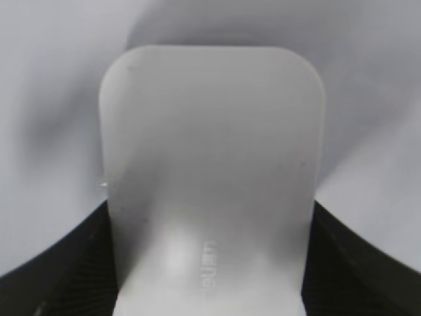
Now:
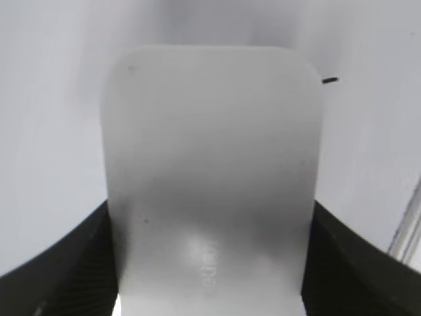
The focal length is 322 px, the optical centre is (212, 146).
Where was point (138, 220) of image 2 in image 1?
moved
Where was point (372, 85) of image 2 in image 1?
out of view
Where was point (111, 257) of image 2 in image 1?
on the gripper
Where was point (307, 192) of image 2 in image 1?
moved
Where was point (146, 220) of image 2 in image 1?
moved
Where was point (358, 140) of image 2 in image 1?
out of view
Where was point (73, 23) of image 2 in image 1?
out of view
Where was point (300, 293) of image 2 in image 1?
moved
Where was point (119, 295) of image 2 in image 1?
moved
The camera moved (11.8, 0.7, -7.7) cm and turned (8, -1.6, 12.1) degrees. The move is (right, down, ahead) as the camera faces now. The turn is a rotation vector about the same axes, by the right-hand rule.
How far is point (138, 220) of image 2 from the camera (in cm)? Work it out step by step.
Same point in image 1: it moved, so can't triangulate
Estimated depth: about 9.2 cm
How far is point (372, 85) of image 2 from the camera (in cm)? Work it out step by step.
Same point in image 1: out of view, so can't triangulate
Estimated depth: about 22.9 cm
